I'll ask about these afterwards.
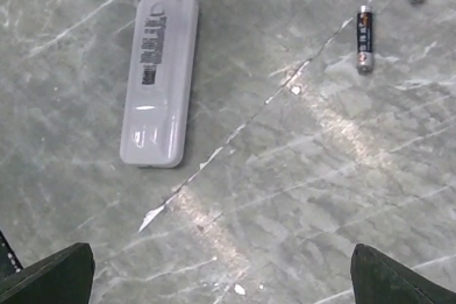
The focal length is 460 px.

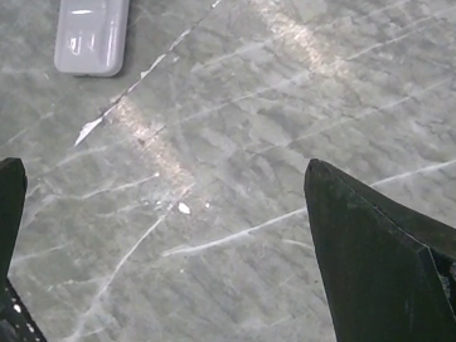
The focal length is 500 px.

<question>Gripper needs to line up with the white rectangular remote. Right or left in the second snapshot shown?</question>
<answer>left</answer>
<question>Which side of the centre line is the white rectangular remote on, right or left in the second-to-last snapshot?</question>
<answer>left</answer>
